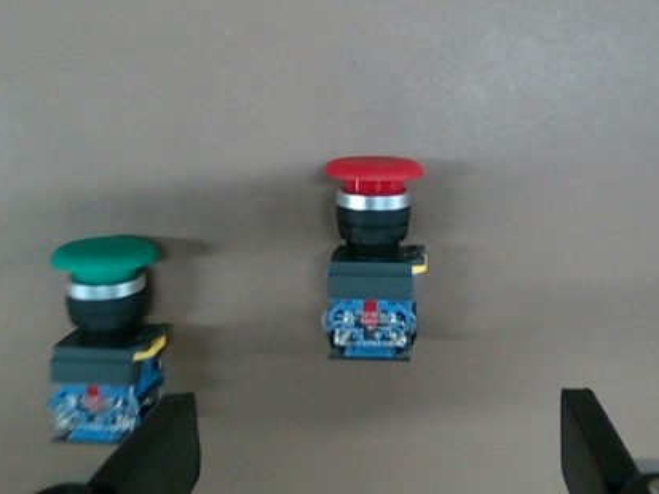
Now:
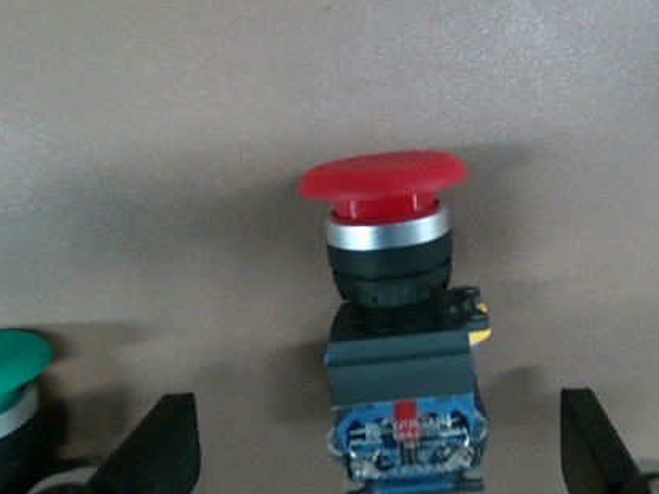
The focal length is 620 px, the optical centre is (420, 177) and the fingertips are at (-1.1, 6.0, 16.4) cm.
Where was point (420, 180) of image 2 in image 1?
[397, 174]
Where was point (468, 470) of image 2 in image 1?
[402, 349]
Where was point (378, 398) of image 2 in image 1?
[355, 297]
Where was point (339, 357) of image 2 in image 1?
[335, 271]
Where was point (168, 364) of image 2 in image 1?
[226, 270]
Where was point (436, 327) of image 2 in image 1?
[393, 260]
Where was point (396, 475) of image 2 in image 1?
[360, 345]
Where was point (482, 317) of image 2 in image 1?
[422, 259]
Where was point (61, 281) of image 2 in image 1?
[165, 211]
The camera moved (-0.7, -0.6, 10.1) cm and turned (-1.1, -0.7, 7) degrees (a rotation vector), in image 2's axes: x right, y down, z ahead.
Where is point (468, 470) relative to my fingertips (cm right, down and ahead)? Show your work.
Match in image 1: (402, 349)
Lens distortion: small
Corrected for the turn = (402, 349) rotated by (1.1, 0.7, -7) degrees = (430, 337)
Shift in y = 337 − 470 = -133 px
Pixels from centre = 337 − 177 = 160 px
Depth = (focal length × move down − pixels from centre × move ahead) / shift = (620 × (-0.6) − 160 × 10.1) / (-133) = (-372 − 1616) / (-133) = -1988 / (-133) = 14.9 cm
Right of the camera = (x − centre x) × depth / focal length = (468 − 420) × 14.9 / 620 = 1.2 cm
Down from the camera = (y − centre y) × depth / focal length = (470 − 177) × 14.9 / 620 = 7.0 cm
Offset = (right, down, depth) − fingertips = (1.2, 7.0, 14.9) − (-1.1, 6.0, 16.4) = (2.3, 1.0, -1.5) cm
Between the fingers? maybe
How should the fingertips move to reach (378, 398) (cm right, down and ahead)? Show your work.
Match in image 1: (355, 297)
Lens distortion: small
Corrected for the turn = (355, 297) rotated by (1.1, 0.7, -7) degrees = (377, 291)
Shift in y = 291 − 398 = -107 px
Pixels from centre = 291 − 177 = 114 px
Depth = (focal length × move down − pixels from centre × move ahead) / shift = (620 × (-0.6) − 114 × 10.1) / (-107) = (-372 − 1151.4) / (-107) = -1523.4 / (-107) = 14.2 cm
Right of the camera = (x − centre x) × depth / focal length = (378 − 420) × 14.2 / 620 = -1.0 cm
Down from the camera = (y − centre y) × depth / focal length = (398 − 177) × 14.2 / 620 = 5.1 cm
Offset = (right, down, depth) − fingertips = (-1.0, 5.1, 14.2) − (-1.1, 6.0, 16.4) = (0.1, -0.9, -2.2) cm
Between the fingers? maybe
